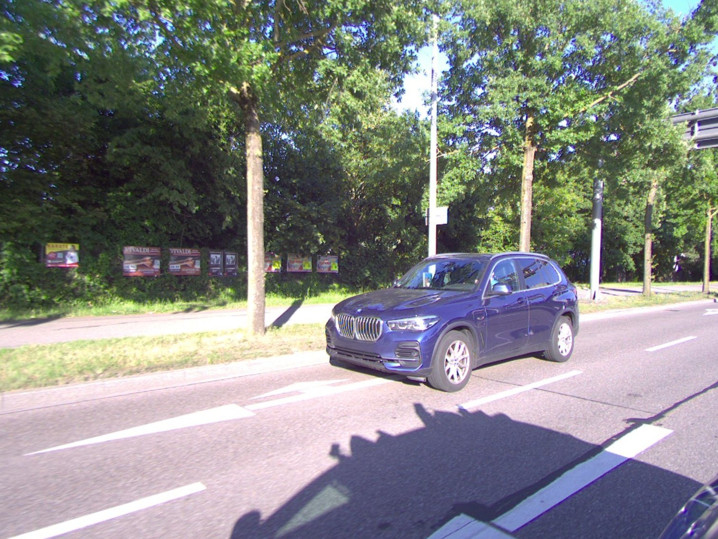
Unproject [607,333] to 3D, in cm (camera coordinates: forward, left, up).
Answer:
(1118, -567, -139)

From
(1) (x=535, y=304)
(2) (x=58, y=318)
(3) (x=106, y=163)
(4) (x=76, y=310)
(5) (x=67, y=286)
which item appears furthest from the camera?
(3) (x=106, y=163)

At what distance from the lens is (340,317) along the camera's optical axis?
6811 millimetres

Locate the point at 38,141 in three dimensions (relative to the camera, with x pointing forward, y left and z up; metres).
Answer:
(12.56, 8.98, 3.43)

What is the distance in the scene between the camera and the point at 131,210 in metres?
13.7

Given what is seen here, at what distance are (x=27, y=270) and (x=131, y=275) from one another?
2909mm

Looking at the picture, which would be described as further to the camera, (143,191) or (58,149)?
(143,191)

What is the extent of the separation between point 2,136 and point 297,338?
1004 centimetres

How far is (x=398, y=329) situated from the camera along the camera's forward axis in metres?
5.85

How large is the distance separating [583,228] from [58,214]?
3933cm

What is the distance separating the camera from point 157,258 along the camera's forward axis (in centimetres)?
1413

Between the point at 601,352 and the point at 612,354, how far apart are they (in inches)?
9.0

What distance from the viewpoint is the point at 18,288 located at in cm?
1097

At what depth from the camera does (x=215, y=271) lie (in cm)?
1598

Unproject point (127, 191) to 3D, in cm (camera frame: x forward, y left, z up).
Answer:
(1394, 710, 229)

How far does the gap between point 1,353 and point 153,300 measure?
737cm

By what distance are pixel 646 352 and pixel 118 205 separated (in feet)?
44.3

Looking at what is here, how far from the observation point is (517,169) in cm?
1658

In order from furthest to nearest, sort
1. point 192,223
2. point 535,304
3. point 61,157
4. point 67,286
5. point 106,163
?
point 192,223, point 106,163, point 61,157, point 67,286, point 535,304

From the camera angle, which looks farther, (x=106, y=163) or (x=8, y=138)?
(x=106, y=163)

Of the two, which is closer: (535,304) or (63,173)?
(535,304)

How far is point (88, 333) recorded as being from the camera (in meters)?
8.61

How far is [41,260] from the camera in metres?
11.5
